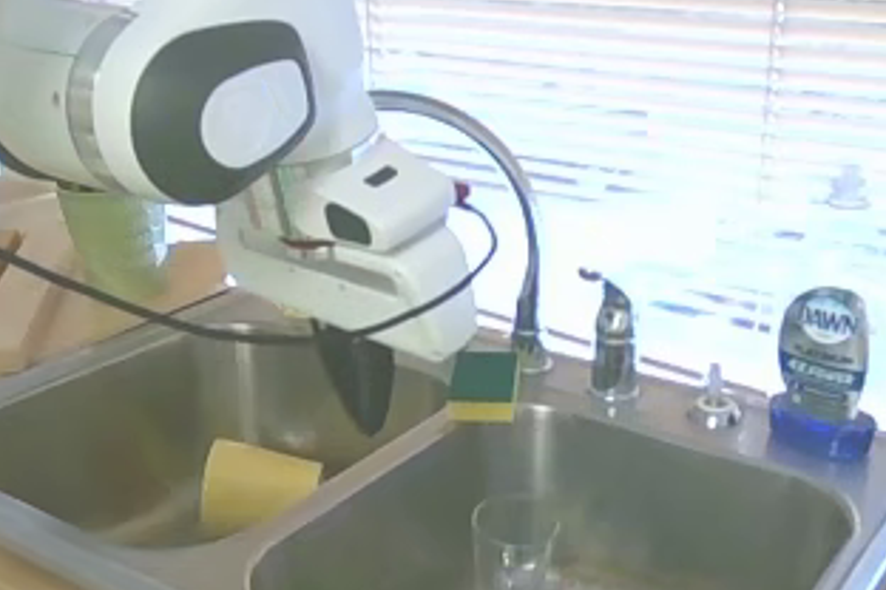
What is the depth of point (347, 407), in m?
0.754
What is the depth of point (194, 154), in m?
0.520
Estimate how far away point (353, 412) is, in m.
0.759
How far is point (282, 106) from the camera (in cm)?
54.7
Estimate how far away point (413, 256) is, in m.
0.617
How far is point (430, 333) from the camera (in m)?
0.633
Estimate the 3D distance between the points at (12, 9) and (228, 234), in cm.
20.2
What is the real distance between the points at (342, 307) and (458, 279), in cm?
8.6
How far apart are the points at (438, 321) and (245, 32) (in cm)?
19.0
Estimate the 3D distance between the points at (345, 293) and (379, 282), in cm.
3.4
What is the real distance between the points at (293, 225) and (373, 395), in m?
0.141
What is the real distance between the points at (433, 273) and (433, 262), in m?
0.006
